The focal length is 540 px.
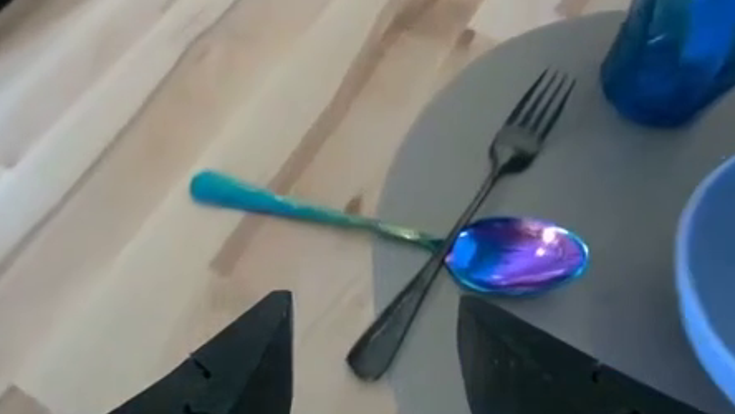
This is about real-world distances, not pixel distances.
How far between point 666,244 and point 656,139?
2.64 inches

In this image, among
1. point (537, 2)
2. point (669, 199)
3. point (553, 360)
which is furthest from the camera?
point (537, 2)

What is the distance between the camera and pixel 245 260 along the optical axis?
273mm

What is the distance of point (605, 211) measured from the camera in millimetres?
299

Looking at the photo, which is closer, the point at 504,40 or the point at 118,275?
the point at 118,275

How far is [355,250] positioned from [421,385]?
0.074 m

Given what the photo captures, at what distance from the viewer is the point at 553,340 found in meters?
0.085

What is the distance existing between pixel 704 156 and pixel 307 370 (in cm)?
25.4

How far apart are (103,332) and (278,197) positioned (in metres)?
0.111

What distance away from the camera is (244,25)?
1.135ft

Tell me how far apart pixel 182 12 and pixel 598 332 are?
312mm

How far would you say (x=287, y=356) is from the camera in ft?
0.301

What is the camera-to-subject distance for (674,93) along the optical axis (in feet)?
0.984

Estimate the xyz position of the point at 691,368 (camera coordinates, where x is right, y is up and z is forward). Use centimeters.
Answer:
(15.4, -7.7, 26.2)

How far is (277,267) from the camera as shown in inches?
10.73

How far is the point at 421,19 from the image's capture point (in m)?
0.357

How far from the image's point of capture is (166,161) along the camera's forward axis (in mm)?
297

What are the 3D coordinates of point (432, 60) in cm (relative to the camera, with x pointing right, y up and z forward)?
(4.0, 9.1, 34.1)

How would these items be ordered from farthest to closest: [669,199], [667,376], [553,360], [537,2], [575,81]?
[537,2]
[575,81]
[669,199]
[667,376]
[553,360]

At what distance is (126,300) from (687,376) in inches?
10.80

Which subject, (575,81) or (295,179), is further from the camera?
(575,81)

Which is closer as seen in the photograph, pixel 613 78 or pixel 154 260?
pixel 154 260

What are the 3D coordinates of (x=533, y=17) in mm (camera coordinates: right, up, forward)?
(109, 125, 363)
